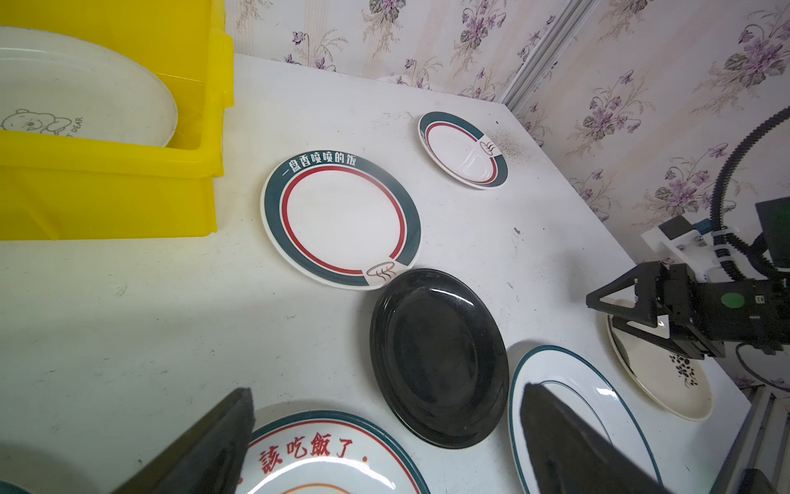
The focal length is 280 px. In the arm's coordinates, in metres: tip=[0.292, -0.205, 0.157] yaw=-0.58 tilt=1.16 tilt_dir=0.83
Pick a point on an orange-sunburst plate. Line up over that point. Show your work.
Orange-sunburst plate: pixel (325, 453)
Going straight down, the gripper lands at: (320, 441)
Gap right in the image ≈ 0.005 m
Gap up in the image ≈ -0.006 m
Image right, in the arm's axes = (cos(yaw), sin(yaw)) = (cos(-0.58), sin(-0.58)) = (0.836, -0.548)
Image up, in the arm's axes = (-sin(yaw), cos(yaw)) = (0.548, 0.836)
Move = gap right × image right + gap up × image up = 0.005 × (0.836, -0.548) + (-0.006) × (0.548, 0.836) = (0.001, -0.008) m
Goal = tip + move = (0.292, -0.205) + (0.001, -0.008) = (0.293, -0.213) m
Length of the move = √(0.001² + (-0.008)²) = 0.008 m
Already lined up (within 0.02 m)? 0.008 < 0.02, so yes
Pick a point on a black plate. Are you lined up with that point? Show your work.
Black plate: pixel (440, 355)
Going straight down, the gripper lands at: (320, 441)
Gap right in the image ≈ 0.110 m
Gap up in the image ≈ 0.070 m
Image right, in the arm's axes = (cos(yaw), sin(yaw)) = (cos(-0.58), sin(-0.58)) = (0.836, -0.548)
Image up, in the arm's axes = (-sin(yaw), cos(yaw)) = (0.548, 0.836)
Move = gap right × image right + gap up × image up = 0.110 × (0.836, -0.548) + 0.070 × (0.548, 0.836) = (0.130, -0.002) m
Goal = tip + move = (0.292, -0.205) + (0.130, -0.002) = (0.422, -0.207) m
Length of the move = √(0.130² + (-0.002)²) = 0.130 m
Lined up (within 0.02 m)? 0.130 ≥ 0.02, so no
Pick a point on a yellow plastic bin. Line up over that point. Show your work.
Yellow plastic bin: pixel (107, 201)
Going straight down, the gripper lands at: (320, 441)
Gap right in the image ≈ -0.170 m
Gap up in the image ≈ 0.122 m
Image right, in the arm's axes = (cos(yaw), sin(yaw)) = (cos(-0.58), sin(-0.58)) = (0.836, -0.548)
Image up, in the arm's axes = (-sin(yaw), cos(yaw)) = (0.548, 0.836)
Move = gap right × image right + gap up × image up = -0.170 × (0.836, -0.548) + 0.122 × (0.548, 0.836) = (-0.075, 0.195) m
Goal = tip + move = (0.292, -0.205) + (-0.075, 0.195) = (0.217, -0.010) m
Length of the move = √((-0.075)² + 0.195²) = 0.209 m
Already lined up (within 0.02 m)? 0.209 ≥ 0.02, so no
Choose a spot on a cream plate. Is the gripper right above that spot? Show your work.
Cream plate: pixel (77, 98)
Going straight down, the gripper lands at: (320, 441)
Gap right in the image ≈ -0.268 m
Gap up in the image ≈ 0.248 m
Image right, in the arm's axes = (cos(yaw), sin(yaw)) = (cos(-0.58), sin(-0.58)) = (0.836, -0.548)
Image up, in the arm's axes = (-sin(yaw), cos(yaw)) = (0.548, 0.836)
Move = gap right × image right + gap up × image up = -0.268 × (0.836, -0.548) + 0.248 × (0.548, 0.836) = (-0.088, 0.354) m
Goal = tip + move = (0.292, -0.205) + (-0.088, 0.354) = (0.204, 0.149) m
Length of the move = √((-0.088)² + 0.354²) = 0.365 m
Lined up (within 0.02 m)? 0.365 ≥ 0.02, so no
